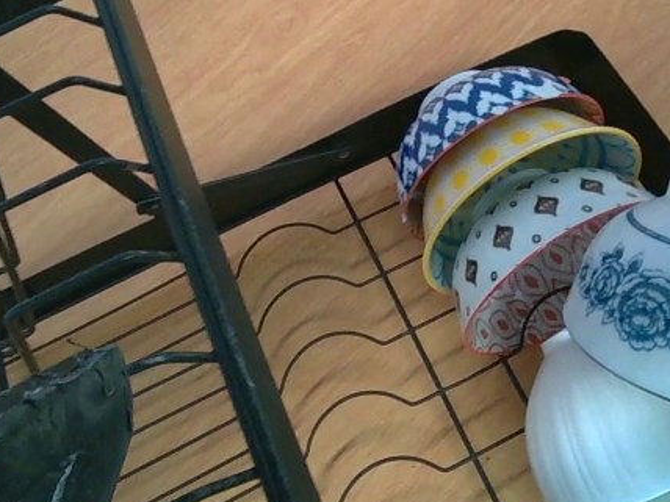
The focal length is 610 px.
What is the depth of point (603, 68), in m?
0.343
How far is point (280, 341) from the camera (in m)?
0.359
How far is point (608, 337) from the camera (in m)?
0.208
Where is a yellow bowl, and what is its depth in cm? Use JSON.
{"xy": [540, 139], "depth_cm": 26.2}
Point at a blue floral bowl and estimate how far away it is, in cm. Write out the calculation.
Position in the image: (461, 105)
Endpoints: (397, 173), (562, 80)
Apparent size = √((562 − 397)² + (173 − 80)²) = 189 px
Real size ≈ 9.1 cm
Distance from the camera = focal length × real size / apparent size = 610 × 9.1 / 189 = 29.4 cm
